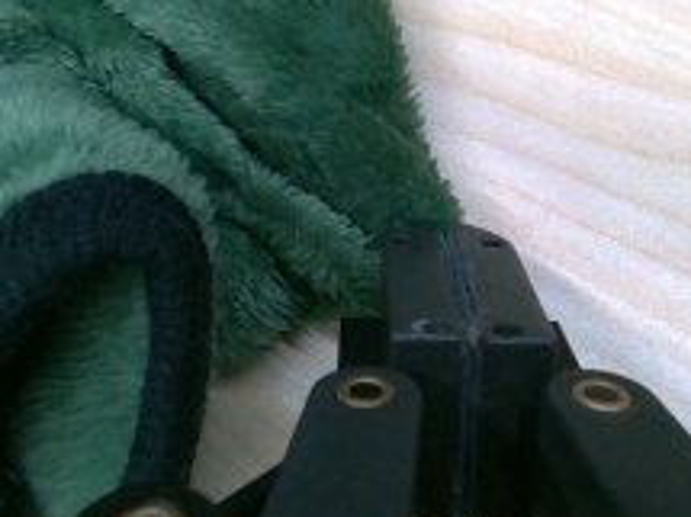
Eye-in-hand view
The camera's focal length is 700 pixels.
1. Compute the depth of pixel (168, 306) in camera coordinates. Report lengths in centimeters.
Pixel (168, 306) sits about 7.4 centimeters away.
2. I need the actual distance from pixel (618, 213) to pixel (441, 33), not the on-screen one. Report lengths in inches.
About 2.0 inches, straight-line.
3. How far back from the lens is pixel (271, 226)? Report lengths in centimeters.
It's roughly 9.5 centimeters from the lens.
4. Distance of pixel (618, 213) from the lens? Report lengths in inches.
4.7 inches or so.
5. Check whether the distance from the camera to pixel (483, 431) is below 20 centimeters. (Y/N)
Y.
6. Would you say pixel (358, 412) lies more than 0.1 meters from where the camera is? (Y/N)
N.
